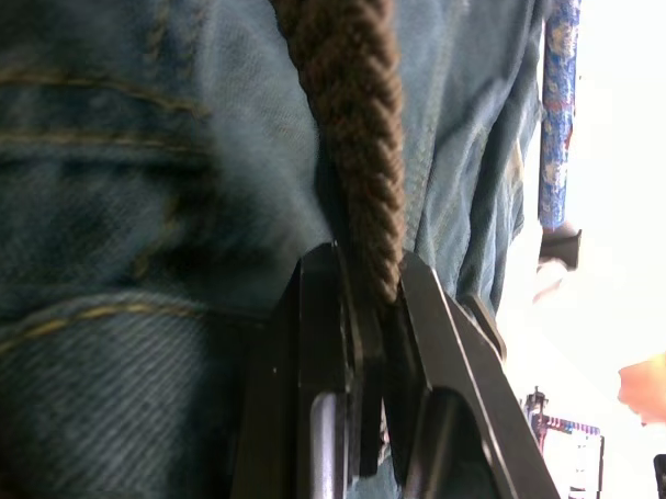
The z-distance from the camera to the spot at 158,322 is 7 centimeters.
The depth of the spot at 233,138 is 9 centimeters.
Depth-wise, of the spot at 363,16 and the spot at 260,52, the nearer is the spot at 363,16.
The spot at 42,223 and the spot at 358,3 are 6 centimeters apart.
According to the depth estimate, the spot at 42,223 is 6 centimeters from the camera.
